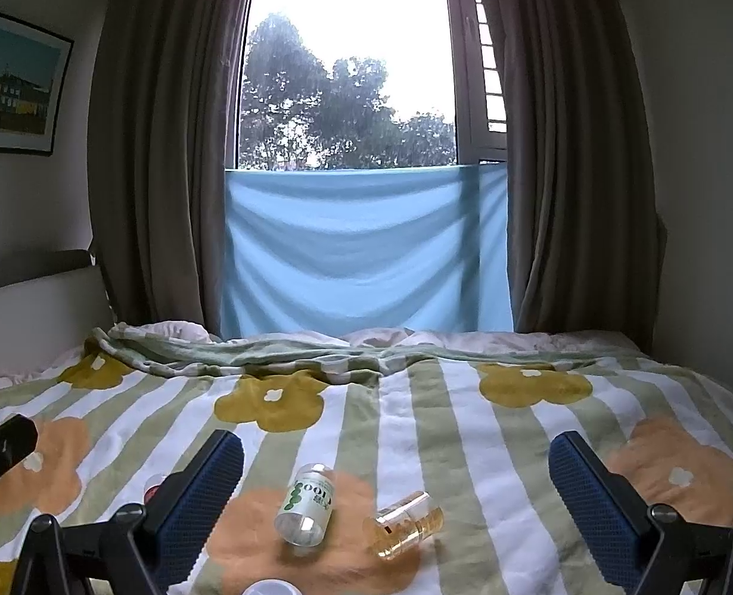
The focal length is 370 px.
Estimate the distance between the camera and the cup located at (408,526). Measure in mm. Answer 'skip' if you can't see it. around 345 millimetres
